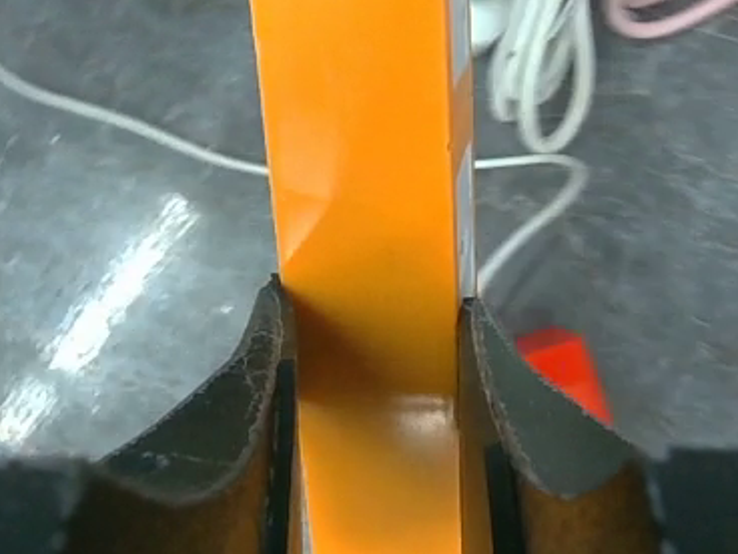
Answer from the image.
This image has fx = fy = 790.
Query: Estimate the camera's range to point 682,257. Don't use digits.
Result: thirty-six centimetres
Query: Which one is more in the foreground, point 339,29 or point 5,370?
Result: point 339,29
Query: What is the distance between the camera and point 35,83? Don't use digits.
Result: thirty-seven centimetres
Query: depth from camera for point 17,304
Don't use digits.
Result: thirty-seven centimetres
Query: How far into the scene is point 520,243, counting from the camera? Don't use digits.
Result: thirty-six centimetres
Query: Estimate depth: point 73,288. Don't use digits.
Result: thirty-seven centimetres
